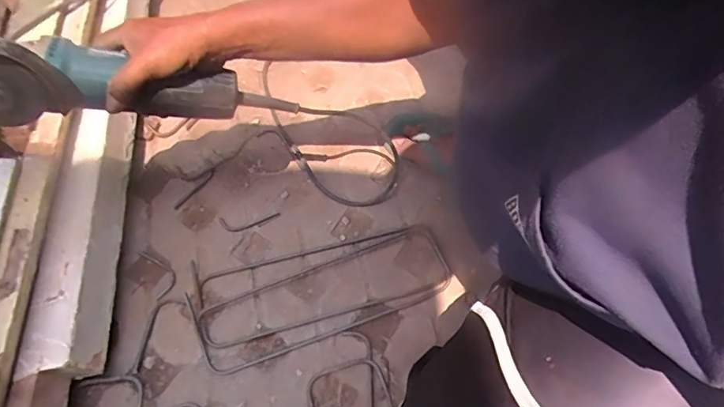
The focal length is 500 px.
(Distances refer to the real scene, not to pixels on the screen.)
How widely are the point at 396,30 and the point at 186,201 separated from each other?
439mm

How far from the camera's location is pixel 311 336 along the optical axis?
2.199 ft

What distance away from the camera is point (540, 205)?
29.3 cm

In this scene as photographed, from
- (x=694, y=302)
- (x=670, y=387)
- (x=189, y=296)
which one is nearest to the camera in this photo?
(x=694, y=302)

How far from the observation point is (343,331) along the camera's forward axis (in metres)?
0.670

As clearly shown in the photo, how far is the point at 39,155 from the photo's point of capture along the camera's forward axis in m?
0.660

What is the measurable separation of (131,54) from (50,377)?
0.378 m

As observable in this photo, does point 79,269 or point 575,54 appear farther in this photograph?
point 79,269

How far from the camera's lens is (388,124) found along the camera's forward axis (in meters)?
0.819

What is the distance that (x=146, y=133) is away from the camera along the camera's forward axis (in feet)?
2.639

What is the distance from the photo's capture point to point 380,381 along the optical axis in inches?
25.07

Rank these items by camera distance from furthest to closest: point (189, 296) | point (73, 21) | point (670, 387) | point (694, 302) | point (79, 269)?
point (73, 21), point (189, 296), point (79, 269), point (670, 387), point (694, 302)

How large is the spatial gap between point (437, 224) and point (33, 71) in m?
0.529

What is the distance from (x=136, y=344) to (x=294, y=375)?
214 mm

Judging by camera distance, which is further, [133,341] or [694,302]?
[133,341]

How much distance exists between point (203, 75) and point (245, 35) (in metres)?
0.067

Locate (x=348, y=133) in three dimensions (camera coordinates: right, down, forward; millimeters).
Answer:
(-22, -115, 830)

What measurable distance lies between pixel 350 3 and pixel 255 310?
1.373 ft

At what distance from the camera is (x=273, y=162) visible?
31.66 inches

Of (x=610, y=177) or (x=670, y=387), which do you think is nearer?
(x=610, y=177)

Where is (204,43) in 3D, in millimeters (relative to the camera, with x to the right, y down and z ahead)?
(-155, -158, 494)

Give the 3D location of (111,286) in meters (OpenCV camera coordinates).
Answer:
(-0.329, 0.109, 0.657)

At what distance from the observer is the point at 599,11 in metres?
0.217
